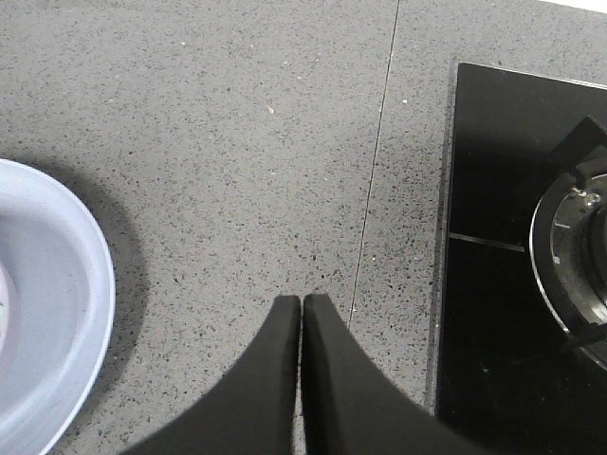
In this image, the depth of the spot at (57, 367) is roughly 28.4 cm.
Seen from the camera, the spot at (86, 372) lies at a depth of 27.4 cm.
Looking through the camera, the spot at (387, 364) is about 30.7 cm away.
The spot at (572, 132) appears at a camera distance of 34.5 cm.
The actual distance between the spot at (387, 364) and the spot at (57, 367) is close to 20.4 cm.
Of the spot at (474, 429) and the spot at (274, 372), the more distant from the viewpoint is the spot at (474, 429).
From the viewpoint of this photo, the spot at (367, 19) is 45.0 cm away.
